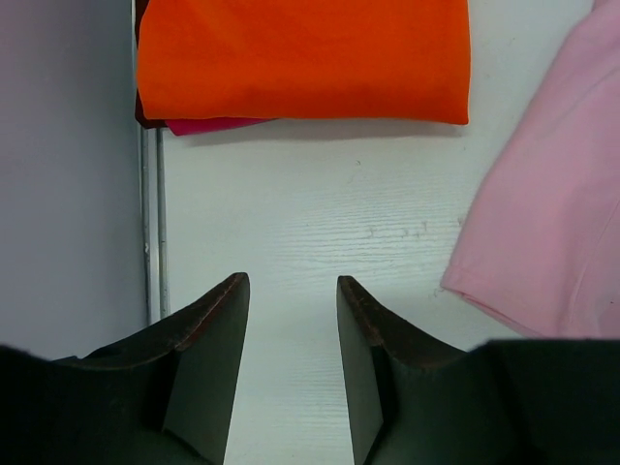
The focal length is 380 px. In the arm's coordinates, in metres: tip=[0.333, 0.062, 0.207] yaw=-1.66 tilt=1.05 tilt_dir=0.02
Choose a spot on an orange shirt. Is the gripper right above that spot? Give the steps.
Orange shirt: pixel (300, 58)
Spot straight below the gripper: (339, 291)
Gap right in the image: about -0.021 m
Gap up in the image: about 0.174 m
Image right, in the arm's axes = (cos(yaw), sin(yaw)) = (cos(-1.66), sin(-1.66)) = (-0.089, -0.996)
Image up, in the arm's axes = (-sin(yaw), cos(yaw)) = (0.996, -0.089)
Move = gap right * image right + gap up * image up = -0.021 * (-0.089, -0.996) + 0.174 * (0.996, -0.089) = (0.175, 0.005) m
Target = tip + move = (0.333, 0.062) + (0.175, 0.005) = (0.508, 0.067) m
Length of the move = sqrt(0.175^2 + 0.005^2) = 0.175 m
Lined up (within 0.02 m)? 0.175 >= 0.02, so no
